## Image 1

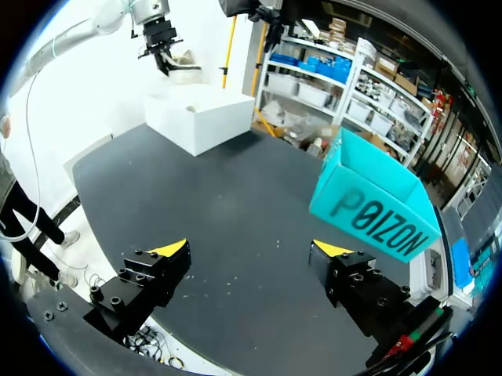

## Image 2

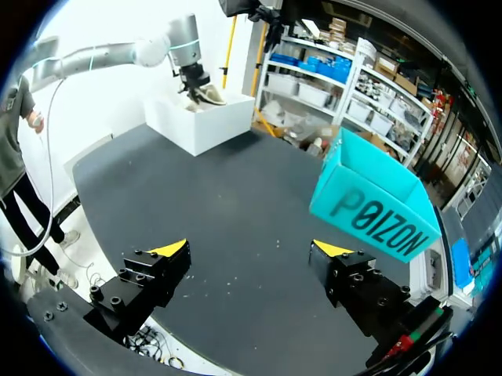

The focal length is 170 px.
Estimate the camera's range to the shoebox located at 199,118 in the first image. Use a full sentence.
Measured from the camera, the shoebox located at 199,118 in the first image is 41.5 cm away.
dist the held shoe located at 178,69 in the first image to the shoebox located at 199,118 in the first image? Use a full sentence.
The straight-line distance between the held shoe located at 178,69 in the first image and the shoebox located at 199,118 in the first image is 15.5 cm.
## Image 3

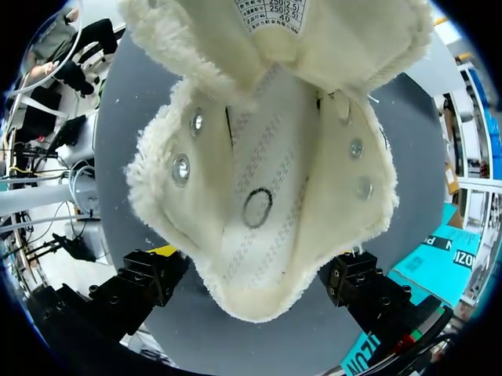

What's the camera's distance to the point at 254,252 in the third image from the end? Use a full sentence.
The camera is separated from the point at 254,252 in the third image from the end by 30.4 cm.
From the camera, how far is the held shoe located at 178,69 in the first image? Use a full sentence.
The camera is separated from the held shoe located at 178,69 in the first image by 31.4 cm.
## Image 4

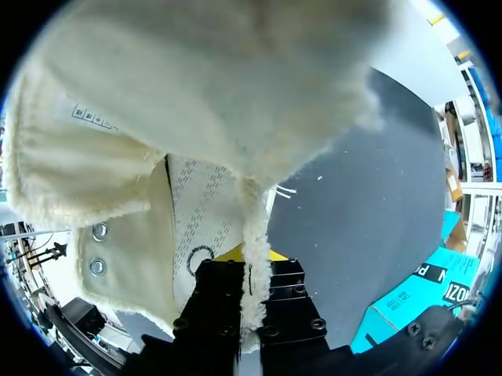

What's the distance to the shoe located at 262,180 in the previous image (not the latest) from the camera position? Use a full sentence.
The z-distance from the camera to the shoe located at 262,180 in the previous image (not the latest) is 13.1 cm.
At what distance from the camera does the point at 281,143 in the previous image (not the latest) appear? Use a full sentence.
The depth of the point at 281,143 in the previous image (not the latest) is 13.1 cm.
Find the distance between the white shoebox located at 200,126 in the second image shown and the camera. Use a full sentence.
The depth of the white shoebox located at 200,126 in the second image shown is 43.6 cm.
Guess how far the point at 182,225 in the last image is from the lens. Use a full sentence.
Measured from the camera, the point at 182,225 in the last image is 12.3 cm away.
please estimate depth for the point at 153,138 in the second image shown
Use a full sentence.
The z-distance from the camera to the point at 153,138 in the second image shown is 52.9 cm.
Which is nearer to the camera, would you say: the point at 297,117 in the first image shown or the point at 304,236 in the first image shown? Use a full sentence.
Of the point at 304,236 in the first image shown and the point at 297,117 in the first image shown, the one nearer the lens is the point at 304,236 in the first image shown.
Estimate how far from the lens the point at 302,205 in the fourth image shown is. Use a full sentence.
In camera coordinates, the point at 302,205 in the fourth image shown has a depth of 14.1 cm.
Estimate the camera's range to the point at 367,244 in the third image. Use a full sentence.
Seen from the camera, the point at 367,244 in the third image lies at a depth of 15.9 cm.
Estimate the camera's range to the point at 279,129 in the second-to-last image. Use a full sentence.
Judging by eye, the point at 279,129 in the second-to-last image is 13.1 cm from the camera.
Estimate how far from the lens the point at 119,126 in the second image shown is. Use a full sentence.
From where the picture was taken, the point at 119,126 in the second image shown is about 104.3 cm away.
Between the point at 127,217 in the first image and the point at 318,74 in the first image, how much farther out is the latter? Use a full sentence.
Behind the point at 127,217 in the first image, at a greater camera distance, sits the point at 318,74 in the first image, by 131.4 cm.
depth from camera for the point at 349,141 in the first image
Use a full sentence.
The photo places the point at 349,141 in the first image at a depth of 49.2 cm.
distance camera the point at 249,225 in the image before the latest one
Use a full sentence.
Relative to the camera, the point at 249,225 in the image before the latest one sits at a depth of 13.0 cm.
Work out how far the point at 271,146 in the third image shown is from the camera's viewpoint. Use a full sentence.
The range from the camera to the point at 271,146 in the third image shown is 13.1 cm.
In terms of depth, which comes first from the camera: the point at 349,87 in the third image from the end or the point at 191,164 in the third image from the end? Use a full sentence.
Out of the point at 349,87 in the third image from the end and the point at 191,164 in the third image from the end, closest to the camera is the point at 191,164 in the third image from the end.
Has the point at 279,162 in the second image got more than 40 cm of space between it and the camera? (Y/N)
Y.
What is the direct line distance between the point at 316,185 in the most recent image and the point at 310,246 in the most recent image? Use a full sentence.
distance from the point at 316,185 in the most recent image to the point at 310,246 in the most recent image is roughly 5.7 cm
